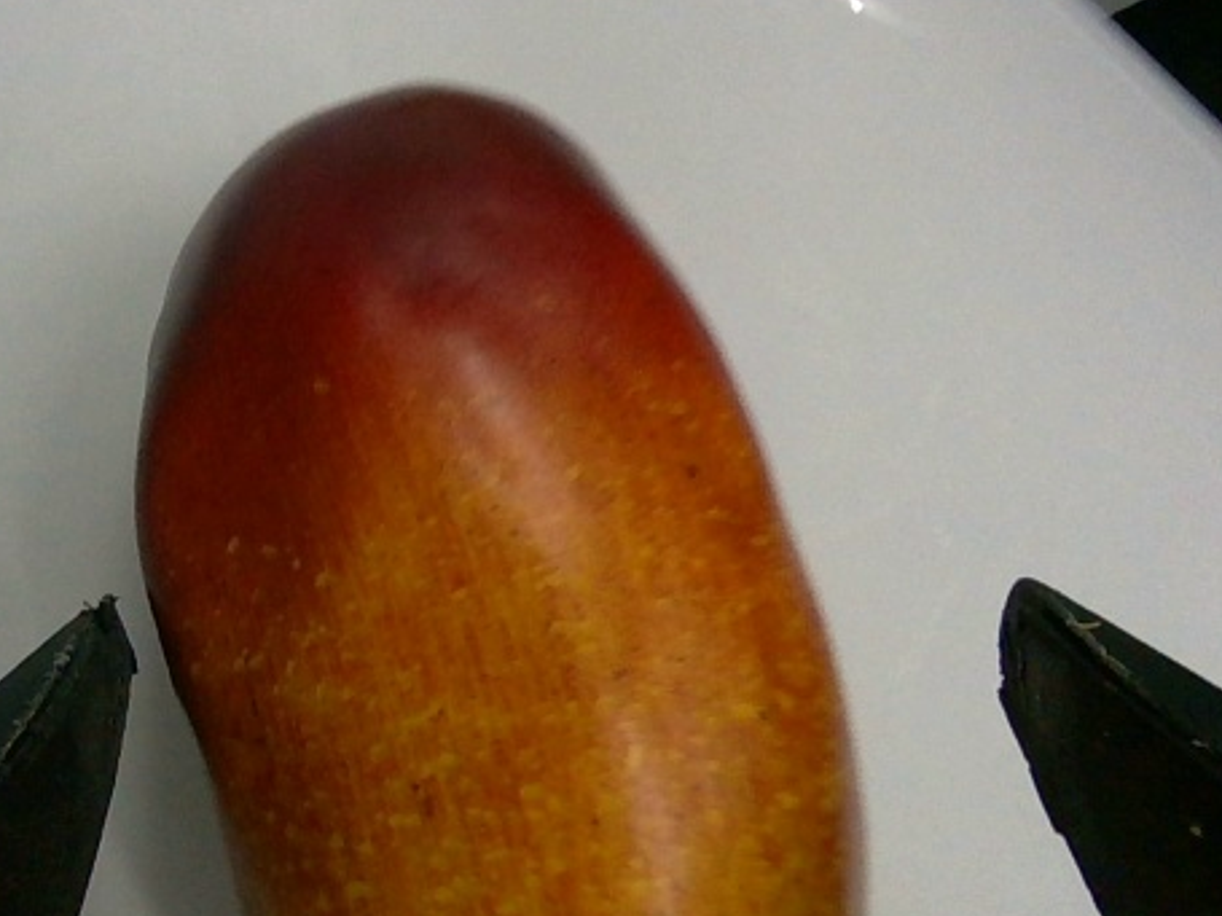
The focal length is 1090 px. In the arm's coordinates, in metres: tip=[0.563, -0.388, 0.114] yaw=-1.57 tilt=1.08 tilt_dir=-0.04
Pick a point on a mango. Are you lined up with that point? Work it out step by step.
Mango: at (495, 597)
Spot straight below the gripper: (556, 618)
Offset right in the picture ≈ -0.008 m
Offset up in the picture ≈ -0.005 m
Picture right, in the arm's axes = (cos(yaw), sin(yaw)) = (cos(-1.57), sin(-1.57)) = (0.001, -1.000)
Picture up, in the arm's axes = (-sin(yaw), cos(yaw)) = (1.000, 0.001)
Move = offset right × picture right + offset up × picture up = -0.008 × (0.001, -1.000) + (-0.005) × (1.000, 0.001) = (-0.005, 0.008) m
Goal = tip + move = (0.563, -0.388) + (-0.005, 0.008) = (0.558, -0.380) m
Length of the move = √((-0.005)² + 0.008²) = 0.009 m
Lined up (within 0.02 m)? 0.009 < 0.02, so yes
